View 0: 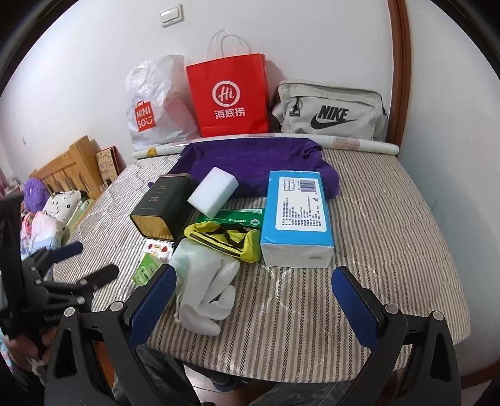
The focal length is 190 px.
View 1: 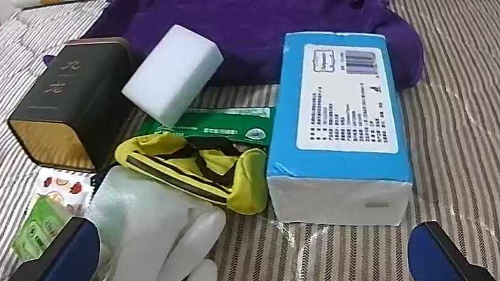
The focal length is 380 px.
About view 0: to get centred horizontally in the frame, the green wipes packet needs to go right.
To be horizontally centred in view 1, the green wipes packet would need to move right.
